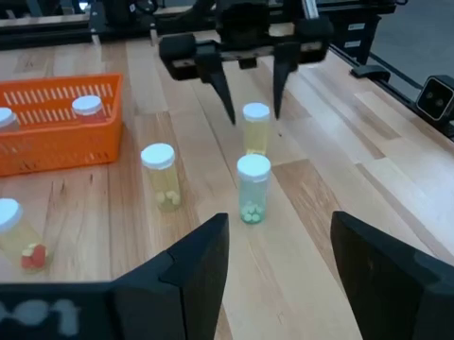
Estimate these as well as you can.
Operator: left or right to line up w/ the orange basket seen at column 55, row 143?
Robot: left
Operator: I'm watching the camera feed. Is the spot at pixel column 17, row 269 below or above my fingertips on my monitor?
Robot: below
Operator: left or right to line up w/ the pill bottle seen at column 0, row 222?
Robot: left
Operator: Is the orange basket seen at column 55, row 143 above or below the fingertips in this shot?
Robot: above
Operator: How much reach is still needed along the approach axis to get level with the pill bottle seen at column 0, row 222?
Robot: 7.6 cm
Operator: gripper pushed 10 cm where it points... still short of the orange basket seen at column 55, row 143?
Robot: yes
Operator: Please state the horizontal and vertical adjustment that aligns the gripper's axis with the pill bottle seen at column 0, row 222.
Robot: 17.5 cm to the left / 4.2 cm down
